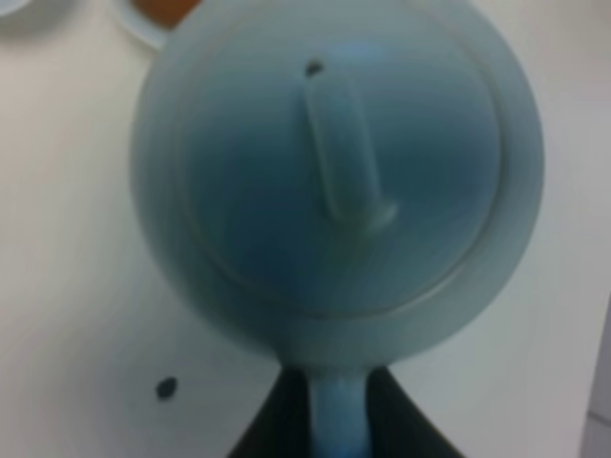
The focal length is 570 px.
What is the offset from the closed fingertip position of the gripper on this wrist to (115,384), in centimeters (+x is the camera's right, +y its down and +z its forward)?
(-4.0, -0.2, -1.1)

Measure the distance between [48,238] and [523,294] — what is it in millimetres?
247

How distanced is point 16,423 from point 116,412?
0.147 metres

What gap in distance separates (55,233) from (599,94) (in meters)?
0.285

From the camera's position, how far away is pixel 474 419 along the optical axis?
1.084ft

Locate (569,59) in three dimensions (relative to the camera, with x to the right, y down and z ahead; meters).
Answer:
(0.139, -0.091, 0.304)

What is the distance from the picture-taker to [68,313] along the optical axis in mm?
228

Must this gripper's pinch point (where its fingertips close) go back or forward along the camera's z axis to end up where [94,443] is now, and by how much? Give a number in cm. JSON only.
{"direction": "back", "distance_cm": 2.0}

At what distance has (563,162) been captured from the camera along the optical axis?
1.043 ft

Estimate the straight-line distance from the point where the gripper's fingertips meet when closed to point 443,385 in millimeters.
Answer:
215

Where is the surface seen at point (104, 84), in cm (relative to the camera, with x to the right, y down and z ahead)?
(-7.4, -5.5, 21.5)

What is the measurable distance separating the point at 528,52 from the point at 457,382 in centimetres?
17.7

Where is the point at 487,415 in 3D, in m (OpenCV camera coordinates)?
(0.105, 0.105, 0.334)

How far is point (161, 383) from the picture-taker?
9.81 inches

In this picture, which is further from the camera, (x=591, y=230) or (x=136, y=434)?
(x=591, y=230)

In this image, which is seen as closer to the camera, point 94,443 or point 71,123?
point 94,443

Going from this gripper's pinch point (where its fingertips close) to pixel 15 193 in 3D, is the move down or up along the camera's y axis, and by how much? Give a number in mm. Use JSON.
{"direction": "up", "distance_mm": 45}

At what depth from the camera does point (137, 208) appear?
0.726ft

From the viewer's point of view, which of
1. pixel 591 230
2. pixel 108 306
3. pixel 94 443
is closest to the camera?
pixel 94 443

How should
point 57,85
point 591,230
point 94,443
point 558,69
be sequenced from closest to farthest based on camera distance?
point 94,443
point 57,85
point 558,69
point 591,230

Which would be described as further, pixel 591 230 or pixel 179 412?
pixel 591 230

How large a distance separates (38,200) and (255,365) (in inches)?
4.62

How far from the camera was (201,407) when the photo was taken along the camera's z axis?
25.9 cm

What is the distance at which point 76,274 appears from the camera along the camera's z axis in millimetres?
226

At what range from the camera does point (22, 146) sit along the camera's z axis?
20.9cm

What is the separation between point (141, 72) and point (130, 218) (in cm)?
5.6

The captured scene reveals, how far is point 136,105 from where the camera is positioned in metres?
0.217
